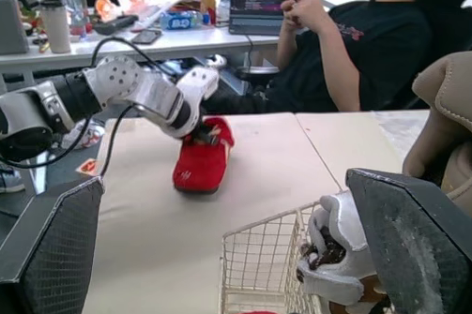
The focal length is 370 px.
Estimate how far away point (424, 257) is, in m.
0.069
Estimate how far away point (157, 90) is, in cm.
47.9
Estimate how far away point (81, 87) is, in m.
0.451
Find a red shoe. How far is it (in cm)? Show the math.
Pixel: (199, 170)
Endpoints: (181, 148), (227, 163)
Size in pixels = √((227 − 181)² + (163 − 148)²) = 48 px
Actual size ≈ 7.3 cm
Depth = focal length × actual size ÷ size in pixels = 370 × 7.3 ÷ 48 = 56.3 cm
